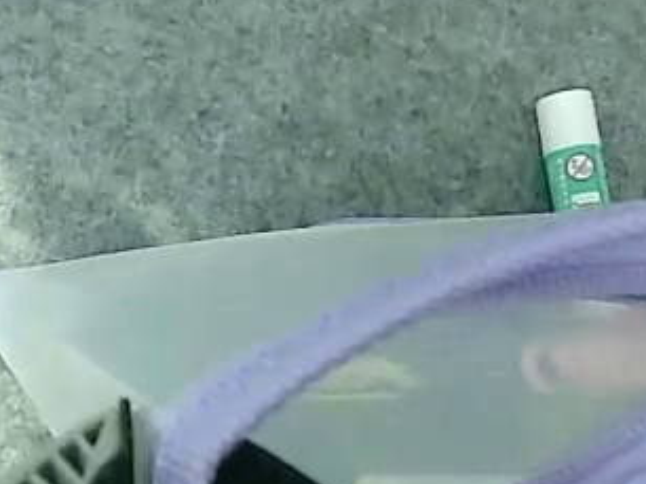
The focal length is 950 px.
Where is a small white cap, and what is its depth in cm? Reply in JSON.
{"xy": [566, 113], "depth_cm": 34.0}
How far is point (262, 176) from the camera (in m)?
0.33
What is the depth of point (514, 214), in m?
0.35
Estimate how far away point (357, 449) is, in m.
0.29
